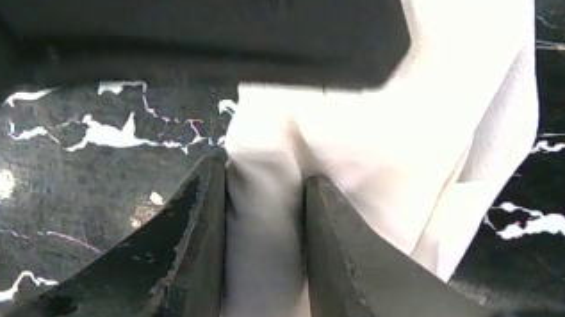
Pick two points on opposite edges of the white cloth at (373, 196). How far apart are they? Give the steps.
Real size: about 5.6 cm
Edges: (236, 111), (464, 253)
Size in the image = sqrt((464 - 236)^2 + (253 - 111)^2) = 269 px
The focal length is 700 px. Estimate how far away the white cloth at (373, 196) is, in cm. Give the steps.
Distance = focal length * real size / size in the image = 700 * 5.6 / 269 = 14.6 cm
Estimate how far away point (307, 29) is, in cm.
10.0
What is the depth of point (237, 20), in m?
0.090
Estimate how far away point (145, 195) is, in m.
0.181
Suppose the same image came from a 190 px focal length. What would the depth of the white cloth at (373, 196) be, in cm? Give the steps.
Distance = focal length * real size / size in the image = 190 * 5.6 / 269 = 4.0 cm
